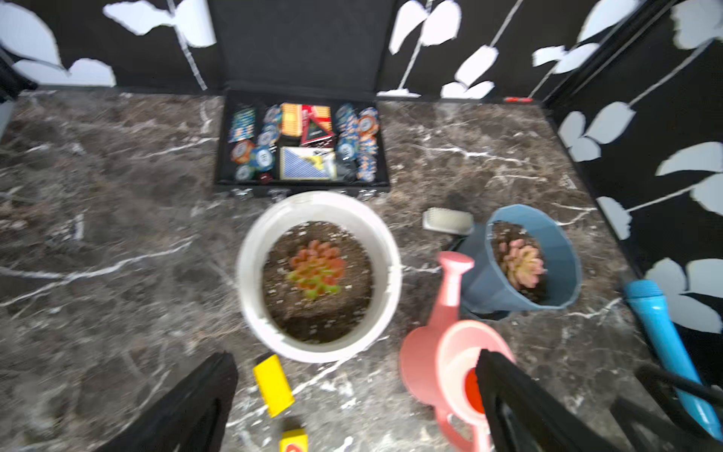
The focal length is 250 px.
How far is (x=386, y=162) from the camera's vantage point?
47.5 centimetres

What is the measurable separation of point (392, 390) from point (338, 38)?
20.98 inches

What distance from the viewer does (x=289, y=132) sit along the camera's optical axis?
1.526 ft

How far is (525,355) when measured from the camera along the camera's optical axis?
40.6cm

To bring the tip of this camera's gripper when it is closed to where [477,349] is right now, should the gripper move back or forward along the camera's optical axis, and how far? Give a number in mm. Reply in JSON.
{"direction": "forward", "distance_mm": 180}

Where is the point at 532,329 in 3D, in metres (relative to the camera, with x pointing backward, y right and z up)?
(-0.426, 0.300, -0.173)

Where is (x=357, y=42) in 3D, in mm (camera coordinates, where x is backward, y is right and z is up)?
(-450, 4, 294)

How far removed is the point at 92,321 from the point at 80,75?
1.400 feet

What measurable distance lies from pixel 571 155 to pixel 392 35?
524mm

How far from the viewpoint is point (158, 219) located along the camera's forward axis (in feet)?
1.28

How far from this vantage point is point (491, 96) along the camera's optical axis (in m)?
0.68

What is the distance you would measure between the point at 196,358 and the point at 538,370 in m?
0.51

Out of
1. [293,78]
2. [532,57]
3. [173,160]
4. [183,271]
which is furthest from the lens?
[532,57]

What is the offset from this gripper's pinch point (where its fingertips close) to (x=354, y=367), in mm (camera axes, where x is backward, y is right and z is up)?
(-261, -1, -145)

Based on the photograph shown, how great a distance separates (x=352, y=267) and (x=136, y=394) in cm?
29.5

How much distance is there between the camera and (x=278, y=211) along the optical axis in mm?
281

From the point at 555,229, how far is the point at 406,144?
29.9 cm

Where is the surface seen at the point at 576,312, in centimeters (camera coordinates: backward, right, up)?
(-45.4, 39.9, -15.6)

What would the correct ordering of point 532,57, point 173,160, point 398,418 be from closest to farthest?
point 398,418
point 173,160
point 532,57

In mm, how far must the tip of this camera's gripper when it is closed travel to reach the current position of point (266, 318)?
175

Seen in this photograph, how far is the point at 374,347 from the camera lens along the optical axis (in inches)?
14.65

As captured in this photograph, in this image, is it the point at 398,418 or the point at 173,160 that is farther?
the point at 173,160

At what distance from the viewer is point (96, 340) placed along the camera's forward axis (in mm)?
317

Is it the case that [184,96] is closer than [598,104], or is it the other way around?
[184,96]

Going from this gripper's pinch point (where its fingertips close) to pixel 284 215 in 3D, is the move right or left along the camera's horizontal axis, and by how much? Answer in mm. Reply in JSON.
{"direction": "left", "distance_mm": 80}

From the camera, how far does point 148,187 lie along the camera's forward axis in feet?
1.33

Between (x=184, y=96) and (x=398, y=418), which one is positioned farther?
(x=184, y=96)
